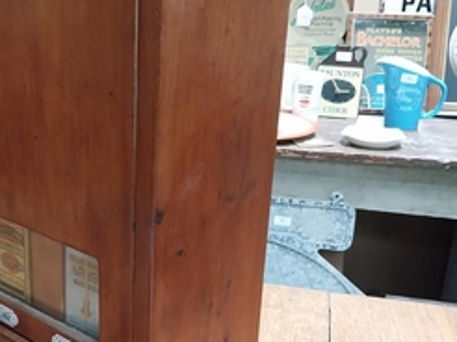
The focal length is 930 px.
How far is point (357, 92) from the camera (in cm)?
199.8
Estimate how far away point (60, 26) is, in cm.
84.9
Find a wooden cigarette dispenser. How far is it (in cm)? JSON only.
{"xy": [88, 110], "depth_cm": 85.2}
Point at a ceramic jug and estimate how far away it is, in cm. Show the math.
Pixel: (407, 92)
Edge pixels: (398, 56), (418, 127)
Size in pixels = √((418 - 398)² + (127 - 56)²) = 74 px
Real size ≈ 15.1 cm
Depth = focal length · real size / size in pixels = 930 · 15.1 / 74 = 189.8 cm
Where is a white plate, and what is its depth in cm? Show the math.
Pixel: (372, 136)
Edge pixels: (342, 132), (404, 138)
Size in pixels = √((404 - 342)² + (138 - 132)²) = 62 px
Real size ≈ 12.2 cm
Depth = focal length · real size / size in pixels = 930 · 12.2 / 62 = 183.0 cm
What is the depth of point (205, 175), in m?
0.870
